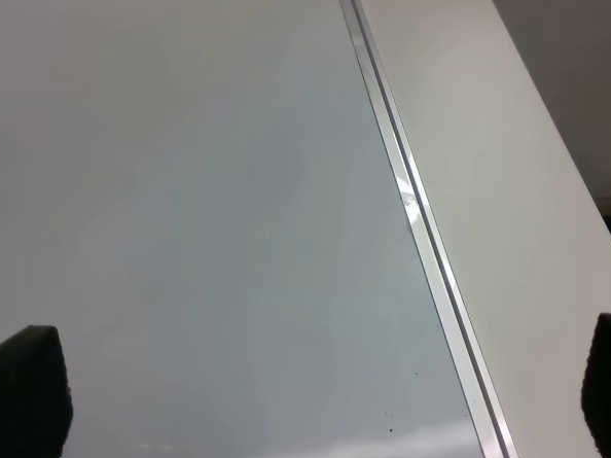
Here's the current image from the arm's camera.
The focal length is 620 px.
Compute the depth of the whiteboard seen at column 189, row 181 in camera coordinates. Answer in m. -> 0.450 m
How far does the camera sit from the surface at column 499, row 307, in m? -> 0.396 m
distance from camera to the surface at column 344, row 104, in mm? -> 497 mm
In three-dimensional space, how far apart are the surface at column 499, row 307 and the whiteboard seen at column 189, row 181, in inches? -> 9.1 in
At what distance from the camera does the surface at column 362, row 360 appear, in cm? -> 37.4 cm
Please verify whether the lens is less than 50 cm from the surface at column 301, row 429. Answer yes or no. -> Yes
